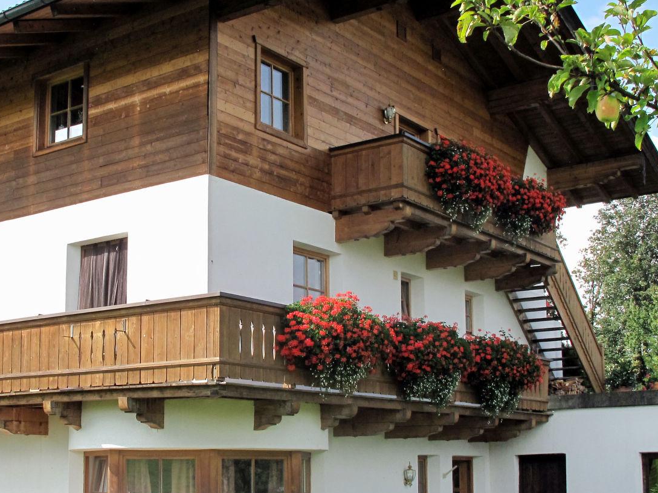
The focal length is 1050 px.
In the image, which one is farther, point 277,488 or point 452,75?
point 452,75

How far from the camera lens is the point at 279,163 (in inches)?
563

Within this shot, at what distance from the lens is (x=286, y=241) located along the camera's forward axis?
46.5 ft

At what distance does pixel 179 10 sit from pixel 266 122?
1925mm

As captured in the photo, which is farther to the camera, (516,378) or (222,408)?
(516,378)

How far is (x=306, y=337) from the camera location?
40.9 feet

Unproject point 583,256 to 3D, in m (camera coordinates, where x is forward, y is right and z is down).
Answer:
(42.15, 9.90, 0.41)

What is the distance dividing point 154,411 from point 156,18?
17.5 ft

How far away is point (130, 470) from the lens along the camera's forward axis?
1335 centimetres

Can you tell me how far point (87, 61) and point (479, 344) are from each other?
285 inches

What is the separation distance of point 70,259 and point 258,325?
3.80m

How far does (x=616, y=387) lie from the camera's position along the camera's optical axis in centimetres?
2513

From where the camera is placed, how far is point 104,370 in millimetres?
12442

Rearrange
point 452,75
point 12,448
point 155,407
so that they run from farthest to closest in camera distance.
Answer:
1. point 452,75
2. point 12,448
3. point 155,407

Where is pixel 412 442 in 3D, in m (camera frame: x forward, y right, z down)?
(17.27, 1.35, 3.20)

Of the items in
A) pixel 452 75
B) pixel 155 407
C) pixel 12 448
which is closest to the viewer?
pixel 155 407

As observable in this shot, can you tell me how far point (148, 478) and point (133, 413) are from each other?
1.12 meters

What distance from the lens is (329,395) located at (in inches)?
513

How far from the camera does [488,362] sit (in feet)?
53.8

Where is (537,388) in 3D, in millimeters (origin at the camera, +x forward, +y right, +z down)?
(18880, 3655, 2520)

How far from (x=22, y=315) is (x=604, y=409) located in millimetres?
10096

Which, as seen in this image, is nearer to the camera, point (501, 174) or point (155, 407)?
point (155, 407)

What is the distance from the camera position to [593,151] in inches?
851
